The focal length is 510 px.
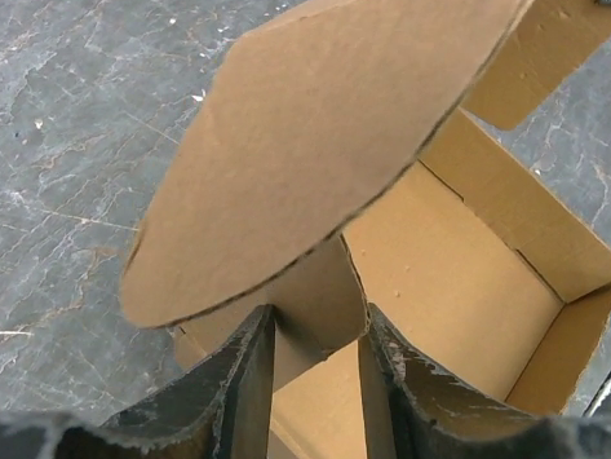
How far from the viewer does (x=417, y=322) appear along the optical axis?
34.8 cm

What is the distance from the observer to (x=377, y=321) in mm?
123

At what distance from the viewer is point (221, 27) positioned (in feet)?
1.377

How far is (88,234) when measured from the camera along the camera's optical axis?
0.322 metres

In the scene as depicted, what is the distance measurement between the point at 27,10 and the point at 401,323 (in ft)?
1.156

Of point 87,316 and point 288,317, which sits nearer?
point 288,317

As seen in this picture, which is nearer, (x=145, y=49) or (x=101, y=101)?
(x=101, y=101)

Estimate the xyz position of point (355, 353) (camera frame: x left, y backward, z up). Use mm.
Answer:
(-34, -334, -83)

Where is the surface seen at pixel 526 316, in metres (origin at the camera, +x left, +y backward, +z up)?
(-0.167, -0.373, -0.065)

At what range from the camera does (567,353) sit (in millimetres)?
330

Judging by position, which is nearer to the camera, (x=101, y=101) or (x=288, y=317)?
(x=288, y=317)

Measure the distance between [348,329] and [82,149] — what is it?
0.914 ft

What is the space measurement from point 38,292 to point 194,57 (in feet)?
0.694

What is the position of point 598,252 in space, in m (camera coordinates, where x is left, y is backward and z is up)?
(-0.207, -0.348, -0.016)

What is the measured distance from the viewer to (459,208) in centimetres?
39.3

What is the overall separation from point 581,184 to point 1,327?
47.4 cm

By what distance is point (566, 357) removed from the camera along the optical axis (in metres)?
0.328

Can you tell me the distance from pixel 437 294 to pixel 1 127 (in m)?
0.316

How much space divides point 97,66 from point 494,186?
0.304 metres

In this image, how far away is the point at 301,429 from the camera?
12.03 inches

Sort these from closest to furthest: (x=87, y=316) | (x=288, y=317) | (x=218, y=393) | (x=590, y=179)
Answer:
(x=218, y=393) → (x=288, y=317) → (x=87, y=316) → (x=590, y=179)

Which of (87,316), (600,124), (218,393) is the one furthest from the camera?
(600,124)

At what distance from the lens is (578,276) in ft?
1.209
